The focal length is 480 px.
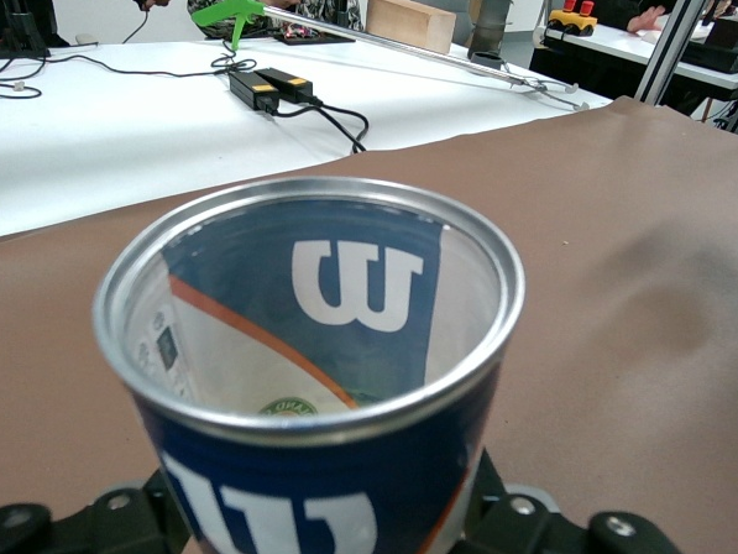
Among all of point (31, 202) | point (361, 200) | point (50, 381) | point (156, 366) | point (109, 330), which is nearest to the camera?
point (109, 330)

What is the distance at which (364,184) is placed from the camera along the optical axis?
131mm

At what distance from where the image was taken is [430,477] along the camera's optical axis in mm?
85

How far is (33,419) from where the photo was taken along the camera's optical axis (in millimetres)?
279

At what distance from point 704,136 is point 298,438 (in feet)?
3.378

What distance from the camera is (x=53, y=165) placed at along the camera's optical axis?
0.538 meters

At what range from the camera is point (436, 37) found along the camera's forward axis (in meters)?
1.153

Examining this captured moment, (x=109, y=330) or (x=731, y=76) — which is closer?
(x=109, y=330)

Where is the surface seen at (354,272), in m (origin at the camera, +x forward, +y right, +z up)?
(0.139, -0.004, 0.001)

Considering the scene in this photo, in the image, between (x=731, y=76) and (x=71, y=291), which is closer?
(x=71, y=291)

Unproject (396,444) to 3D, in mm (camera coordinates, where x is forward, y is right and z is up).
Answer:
(76, 4, -27)

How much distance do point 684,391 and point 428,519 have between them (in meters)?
0.351

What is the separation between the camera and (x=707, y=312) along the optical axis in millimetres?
438

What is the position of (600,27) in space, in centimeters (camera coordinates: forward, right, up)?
(178.8, 85.9, 92.6)

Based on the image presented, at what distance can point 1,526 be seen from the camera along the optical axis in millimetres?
96

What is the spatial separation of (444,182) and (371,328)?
1.568 ft

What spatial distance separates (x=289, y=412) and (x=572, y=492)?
0.688ft

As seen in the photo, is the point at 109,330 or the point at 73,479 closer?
the point at 109,330

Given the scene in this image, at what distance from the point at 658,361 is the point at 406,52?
917 millimetres

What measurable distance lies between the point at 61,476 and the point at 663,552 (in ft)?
0.925

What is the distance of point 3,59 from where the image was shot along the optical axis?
0.807 metres

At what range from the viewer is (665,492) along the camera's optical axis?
28.7 cm

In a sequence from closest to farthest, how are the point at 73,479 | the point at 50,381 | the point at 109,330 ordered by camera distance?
1. the point at 109,330
2. the point at 73,479
3. the point at 50,381
